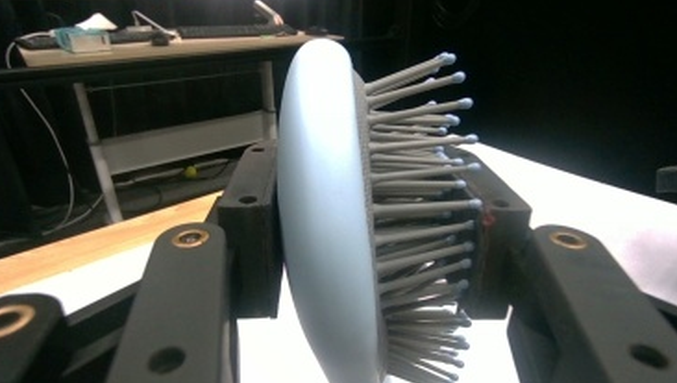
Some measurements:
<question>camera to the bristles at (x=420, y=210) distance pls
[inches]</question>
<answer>around 3.7in</answer>
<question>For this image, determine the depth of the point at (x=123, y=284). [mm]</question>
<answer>around 353mm</answer>
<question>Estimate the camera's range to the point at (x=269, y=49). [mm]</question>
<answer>around 1231mm</answer>
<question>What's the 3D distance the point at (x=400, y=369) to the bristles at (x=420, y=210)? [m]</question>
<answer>around 0.043m</answer>
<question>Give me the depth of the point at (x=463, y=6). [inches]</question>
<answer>around 57.6in</answer>
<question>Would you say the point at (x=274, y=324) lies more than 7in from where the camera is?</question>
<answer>yes</answer>
